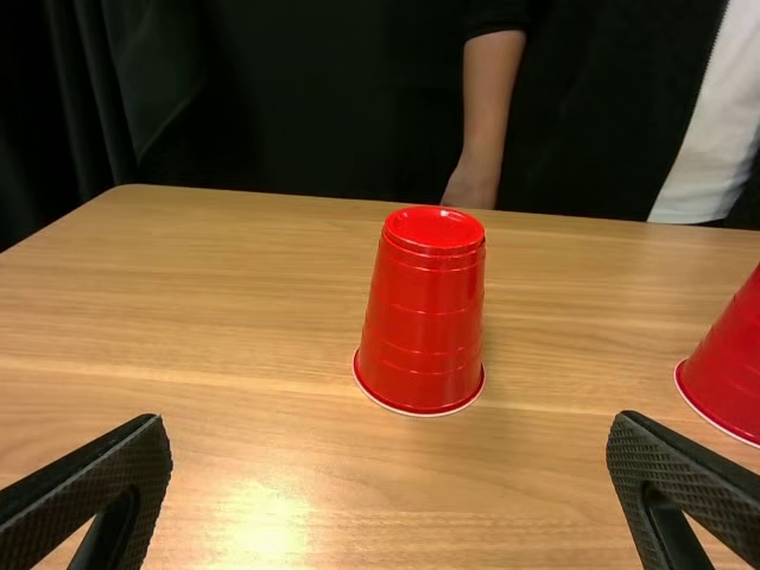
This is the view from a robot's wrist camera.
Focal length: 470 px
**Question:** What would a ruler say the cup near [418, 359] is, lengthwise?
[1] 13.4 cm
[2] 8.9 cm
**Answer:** [1]

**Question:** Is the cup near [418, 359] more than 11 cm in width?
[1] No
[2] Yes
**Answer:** [1]

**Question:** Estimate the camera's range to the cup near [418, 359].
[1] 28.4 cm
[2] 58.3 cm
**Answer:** [1]

